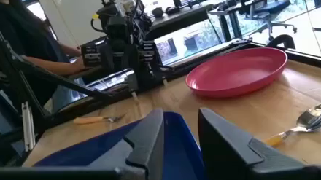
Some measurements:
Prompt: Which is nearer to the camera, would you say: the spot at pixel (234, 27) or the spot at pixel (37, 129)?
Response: the spot at pixel (37, 129)

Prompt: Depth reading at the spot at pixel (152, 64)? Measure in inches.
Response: 31.0 in

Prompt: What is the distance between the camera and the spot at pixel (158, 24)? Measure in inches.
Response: 44.4 in

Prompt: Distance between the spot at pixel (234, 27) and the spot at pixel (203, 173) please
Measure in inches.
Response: 129.6 in

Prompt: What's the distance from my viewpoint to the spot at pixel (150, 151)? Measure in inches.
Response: 2.6 in

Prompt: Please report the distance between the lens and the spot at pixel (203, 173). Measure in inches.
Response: 13.2 in

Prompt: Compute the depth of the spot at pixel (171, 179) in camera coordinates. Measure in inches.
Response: 14.4 in

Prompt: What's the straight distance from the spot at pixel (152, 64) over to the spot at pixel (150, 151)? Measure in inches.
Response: 28.7 in

